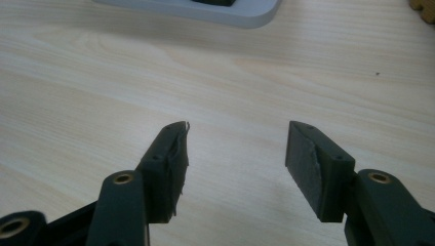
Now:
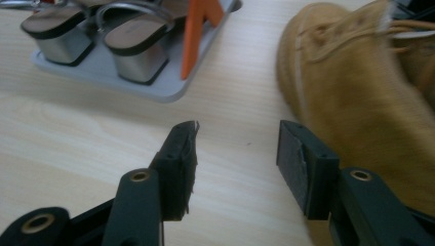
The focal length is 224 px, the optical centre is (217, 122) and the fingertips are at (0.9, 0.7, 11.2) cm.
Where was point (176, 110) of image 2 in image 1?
[266, 36]
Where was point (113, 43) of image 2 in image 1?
out of view
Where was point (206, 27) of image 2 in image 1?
out of view
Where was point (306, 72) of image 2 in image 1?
out of view
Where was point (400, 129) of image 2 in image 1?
out of view
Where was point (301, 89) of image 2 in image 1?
out of view
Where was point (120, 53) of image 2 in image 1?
out of view
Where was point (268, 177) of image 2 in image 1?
[407, 114]
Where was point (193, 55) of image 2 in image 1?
out of view
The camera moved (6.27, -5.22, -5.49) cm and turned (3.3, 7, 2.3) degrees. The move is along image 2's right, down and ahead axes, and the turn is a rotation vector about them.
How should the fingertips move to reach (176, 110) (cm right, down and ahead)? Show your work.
In image 1: (266, 36)
Lens distortion: small
Corrected for the turn = (266, 36) rotated by (-3.3, -7, -2.3) degrees = (234, 51)
Shift in y = 51 − 110 = -59 px
Pixels from centre = 51 − 122 = -71 px
Depth = (focal length × move down − pixels from centre × move ahead) ÷ shift = (224 × (-5.22) − (-71) × (-5.49)) ÷ (-59) = (-1169.28 − 389.79) ÷ (-59) = -1559.07 ÷ (-59) = 26.4 cm
Right of the camera ≈ -4.7 cm
Down from the camera ≈ -1.5 cm
Offset = (right, down, depth) − fingertips = (-4.7, -1.5, 26.4) − (0.9, 0.7, 11.2) = (-5.6, -2.2, 15.2) cm
Between the fingers? no
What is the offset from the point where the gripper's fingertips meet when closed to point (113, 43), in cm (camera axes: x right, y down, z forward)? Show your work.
In image 1: out of view, so can't triangulate
Depth by eye ≈ 23.0 cm
Right of the camera ≈ -10.8 cm
Down from the camera ≈ -8.2 cm
Offset = (right, down, depth) − fingertips = (-10.8, -8.2, 23.0) − (0.9, 0.7, 11.2) = (-11.7, -8.9, 11.8) cm
Between the fingers? no
